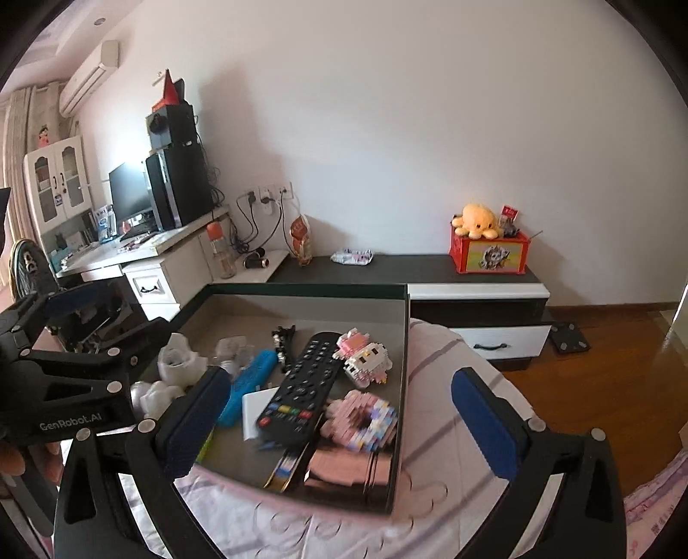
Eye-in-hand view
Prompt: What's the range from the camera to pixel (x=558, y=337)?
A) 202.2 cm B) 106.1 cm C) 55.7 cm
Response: B) 106.1 cm

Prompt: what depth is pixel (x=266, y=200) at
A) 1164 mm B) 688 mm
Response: A) 1164 mm

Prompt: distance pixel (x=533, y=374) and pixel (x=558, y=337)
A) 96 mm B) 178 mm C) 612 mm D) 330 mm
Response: D) 330 mm

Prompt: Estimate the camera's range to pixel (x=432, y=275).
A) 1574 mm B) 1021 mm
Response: B) 1021 mm

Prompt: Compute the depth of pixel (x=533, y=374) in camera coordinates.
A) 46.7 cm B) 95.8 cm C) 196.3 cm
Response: B) 95.8 cm

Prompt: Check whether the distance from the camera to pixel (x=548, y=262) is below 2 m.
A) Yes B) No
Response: A) Yes

